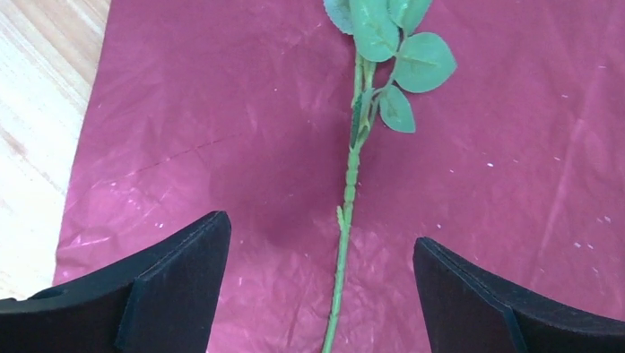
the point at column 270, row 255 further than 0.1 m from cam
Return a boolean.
true
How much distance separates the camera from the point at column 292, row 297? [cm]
about 21.5 cm
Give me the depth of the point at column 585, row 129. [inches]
about 9.0 in
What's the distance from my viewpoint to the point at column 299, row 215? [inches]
about 8.3 in
